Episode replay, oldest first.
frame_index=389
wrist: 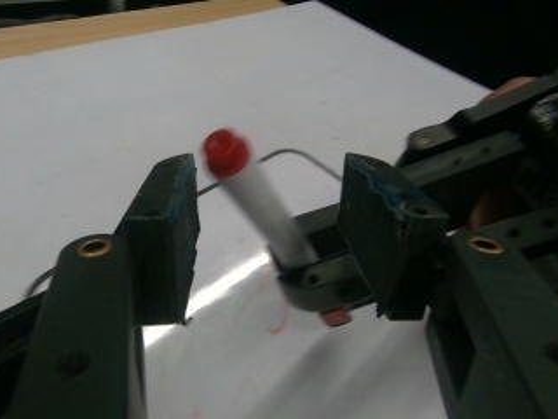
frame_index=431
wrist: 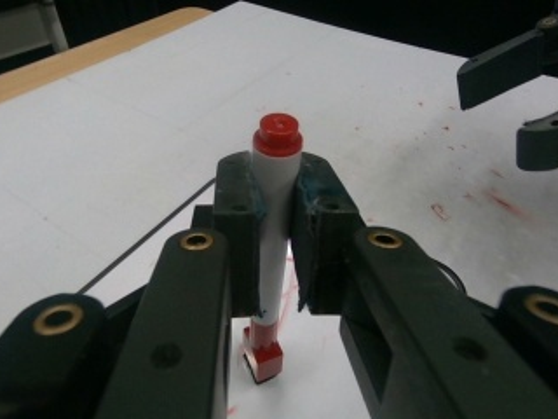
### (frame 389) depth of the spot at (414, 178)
13.3 centimetres

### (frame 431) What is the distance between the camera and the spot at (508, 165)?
28.4 centimetres

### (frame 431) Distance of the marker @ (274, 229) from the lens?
10.6 centimetres

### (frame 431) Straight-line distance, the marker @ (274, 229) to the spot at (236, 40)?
37.4 centimetres

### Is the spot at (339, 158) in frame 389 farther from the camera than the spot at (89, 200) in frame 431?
yes

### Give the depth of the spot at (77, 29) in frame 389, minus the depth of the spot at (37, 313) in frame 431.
31.0 centimetres

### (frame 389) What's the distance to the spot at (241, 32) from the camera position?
42.5 centimetres

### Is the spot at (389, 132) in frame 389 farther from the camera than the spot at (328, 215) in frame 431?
yes

